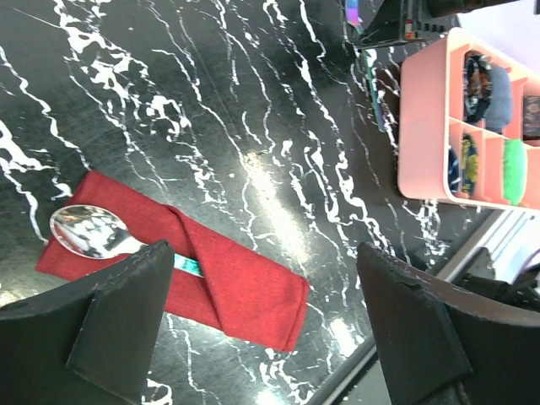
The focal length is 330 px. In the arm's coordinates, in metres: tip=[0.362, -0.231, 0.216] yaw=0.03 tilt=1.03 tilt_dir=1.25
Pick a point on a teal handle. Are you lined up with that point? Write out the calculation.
Teal handle: at (186, 265)
Where the gripper would land, going straight down: (164, 236)
Error right in the picture ≈ 0.017 m
Error up in the picture ≈ -0.028 m
Picture right, in the arm's axes = (cos(yaw), sin(yaw)) = (cos(0.03), sin(0.03)) = (1.000, 0.030)
Picture up, in the arm's axes = (-sin(yaw), cos(yaw)) = (-0.030, 1.000)
Move = error right × picture right + error up × picture up = 0.017 × (1.000, 0.030) + (-0.028) × (-0.030, 1.000) = (0.018, -0.027) m
New position = tip + move = (0.362, -0.231) + (0.018, -0.027) = (0.380, -0.258) m
Distance to move = √(0.018² + (-0.027)²) = 0.032 m
Lined up (within 0.02 m)? 0.032 ≥ 0.02, so no
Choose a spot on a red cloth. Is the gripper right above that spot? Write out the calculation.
Red cloth: at (248, 297)
Where the gripper would land, going straight down: (164, 236)
Error right in the picture ≈ 0.084 m
Error up in the picture ≈ -0.064 m
Picture right, in the arm's axes = (cos(yaw), sin(yaw)) = (cos(0.03), sin(0.03)) = (1.000, 0.030)
Picture up, in the arm's axes = (-sin(yaw), cos(yaw)) = (-0.030, 1.000)
Move = error right × picture right + error up × picture up = 0.084 × (1.000, 0.030) + (-0.064) × (-0.030, 1.000) = (0.086, -0.061) m
New position = tip + move = (0.362, -0.231) + (0.086, -0.061) = (0.448, -0.292) m
Distance to move = √(0.086² + (-0.061)²) = 0.105 m
Lined up (within 0.02 m)? 0.105 ≥ 0.02, so no
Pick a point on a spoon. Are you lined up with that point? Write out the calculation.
Spoon: at (89, 231)
Where the gripper would land, going straight down: (164, 236)
Error right in the picture ≈ -0.067 m
Error up in the picture ≈ 0.004 m
Picture right, in the arm's axes = (cos(yaw), sin(yaw)) = (cos(0.03), sin(0.03)) = (1.000, 0.030)
Picture up, in the arm's axes = (-sin(yaw), cos(yaw)) = (-0.030, 1.000)
Move = error right × picture right + error up × picture up = -0.067 × (1.000, 0.030) + 0.004 × (-0.030, 1.000) = (-0.067, 0.002) m
New position = tip + move = (0.362, -0.231) + (-0.067, 0.002) = (0.295, -0.229) m
Distance to move = √((-0.067)² + 0.002²) = 0.067 m
Lined up (within 0.02 m)? 0.067 ≥ 0.02, so no
